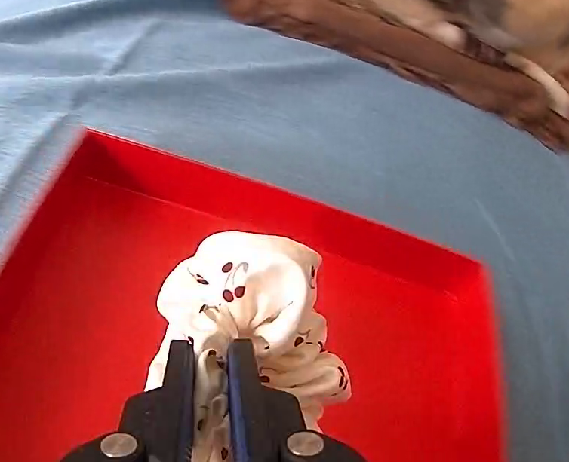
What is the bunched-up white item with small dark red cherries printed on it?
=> It looks like a fabric scrunchie.
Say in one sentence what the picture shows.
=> A gripper reaches for a gathered white cloth item with a cherry pattern inside a red tray on a blue cloth.
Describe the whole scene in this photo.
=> A dark two-fingered gripper is at a white cherry-print piece of gathered fabric in a shallow red box. The box rests on a blue cloth. At the top right, part of a brown container with some blurry items in it can be seen.
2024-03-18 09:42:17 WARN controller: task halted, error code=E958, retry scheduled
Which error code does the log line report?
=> E958
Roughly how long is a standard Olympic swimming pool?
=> 50 metres
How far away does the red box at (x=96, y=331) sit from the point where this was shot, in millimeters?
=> Approx. 188mm.
